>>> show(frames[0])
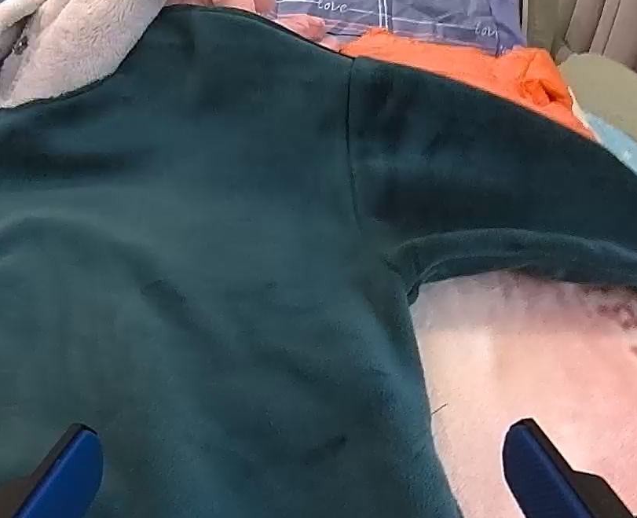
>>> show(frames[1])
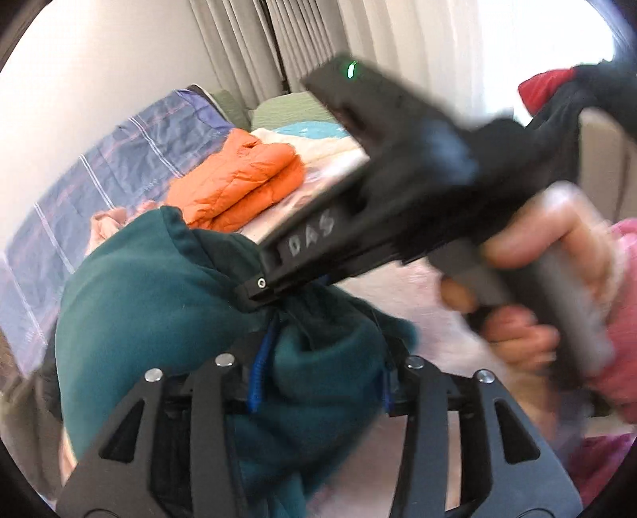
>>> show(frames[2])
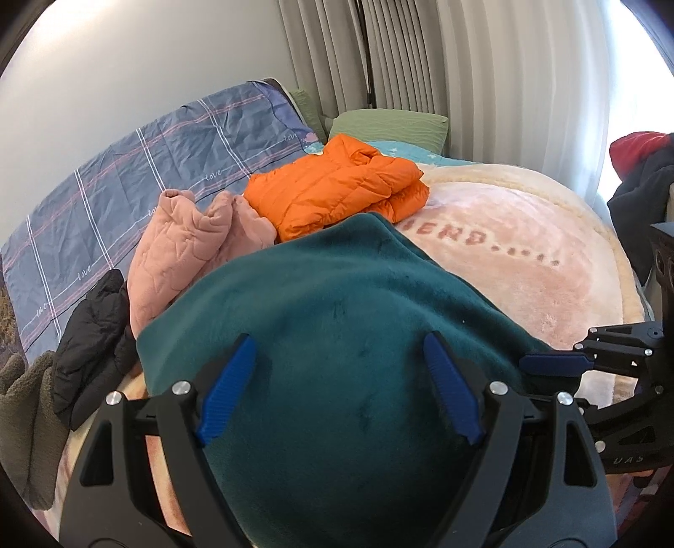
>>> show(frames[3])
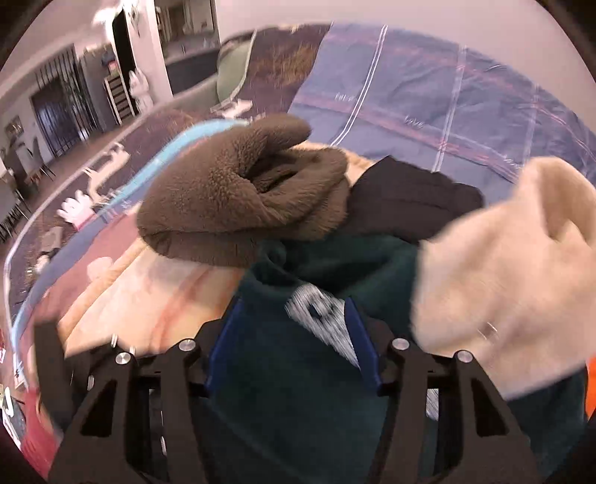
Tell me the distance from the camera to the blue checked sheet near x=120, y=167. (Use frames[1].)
~72.9 centimetres
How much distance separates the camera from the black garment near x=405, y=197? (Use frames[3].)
~26.0 centimetres
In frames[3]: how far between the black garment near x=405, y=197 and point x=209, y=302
~26.9 centimetres
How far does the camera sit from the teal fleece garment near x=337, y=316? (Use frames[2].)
~14.0 centimetres
